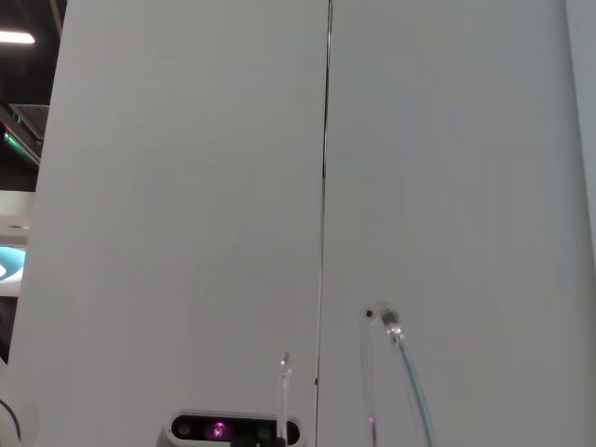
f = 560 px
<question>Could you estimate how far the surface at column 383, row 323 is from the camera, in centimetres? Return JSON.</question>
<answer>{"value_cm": 76.7}</answer>
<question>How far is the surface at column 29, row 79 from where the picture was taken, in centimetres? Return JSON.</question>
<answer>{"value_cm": 498.8}</answer>
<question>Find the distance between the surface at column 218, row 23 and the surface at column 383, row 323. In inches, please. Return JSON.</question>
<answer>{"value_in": 19.9}</answer>
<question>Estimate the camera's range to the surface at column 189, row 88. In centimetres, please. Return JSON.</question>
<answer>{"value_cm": 83.3}</answer>
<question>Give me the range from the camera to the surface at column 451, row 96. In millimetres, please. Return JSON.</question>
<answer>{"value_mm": 823}</answer>
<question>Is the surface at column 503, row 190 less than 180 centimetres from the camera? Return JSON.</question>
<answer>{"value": true}</answer>
